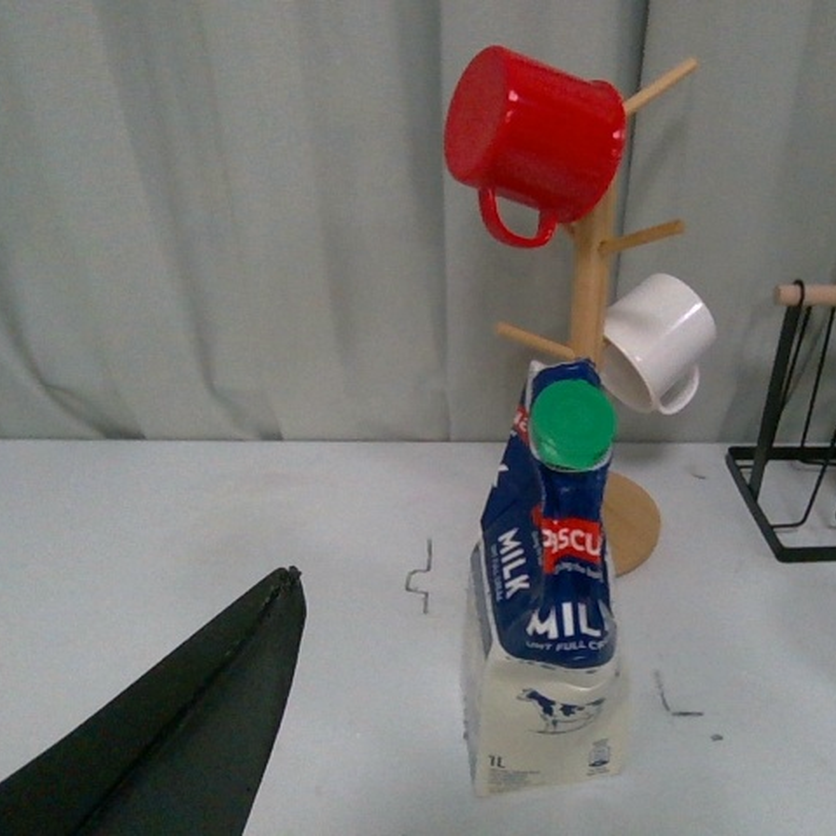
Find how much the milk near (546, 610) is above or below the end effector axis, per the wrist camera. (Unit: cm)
down: 11.8
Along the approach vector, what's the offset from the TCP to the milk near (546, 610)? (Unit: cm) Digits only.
11.2
